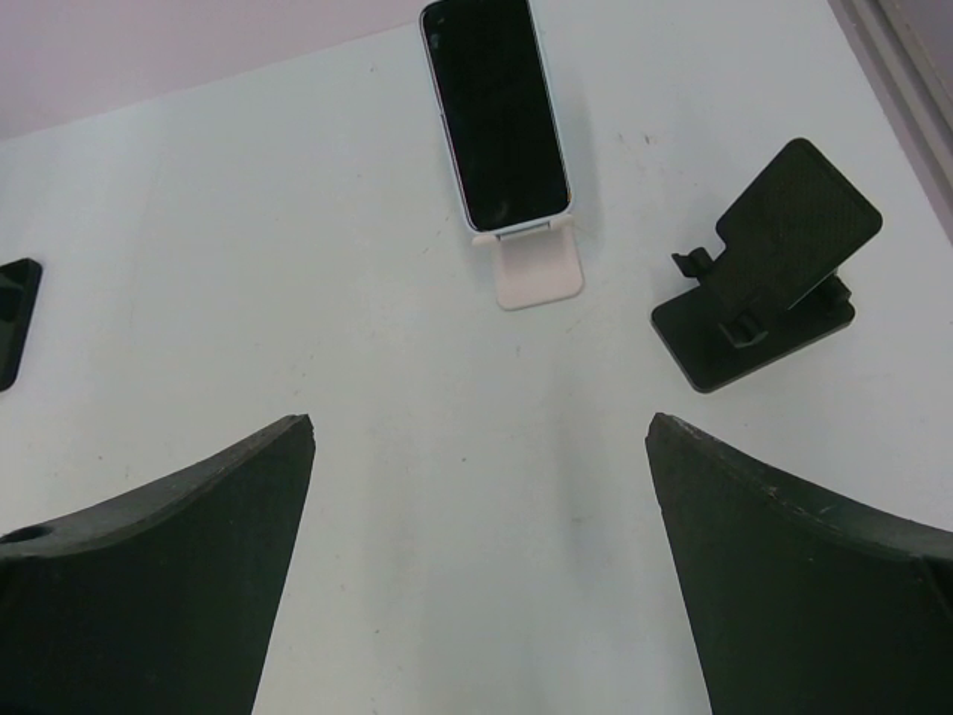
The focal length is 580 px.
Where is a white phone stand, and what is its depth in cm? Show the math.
Position in the image: (538, 268)
Opposite edges: (495, 272), (577, 254)
Size in the image = sqrt((577 - 495)^2 + (272 - 254)^2) = 84 px
Physical size ≈ 6.4 cm
Depth = focal length * physical size / size in the image = 580 * 6.4 / 84 = 44.2 cm
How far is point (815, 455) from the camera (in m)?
0.35
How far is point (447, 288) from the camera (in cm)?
46.3
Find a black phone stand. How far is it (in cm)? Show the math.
Position in the image: (769, 297)
Opposite edges: (682, 368), (859, 194)
Size in the image = sqrt((859 - 682)^2 + (368 - 194)^2) = 248 px
Physical size ≈ 14.8 cm
Depth = focal length * physical size / size in the image = 580 * 14.8 / 248 = 34.6 cm
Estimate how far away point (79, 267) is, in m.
0.58
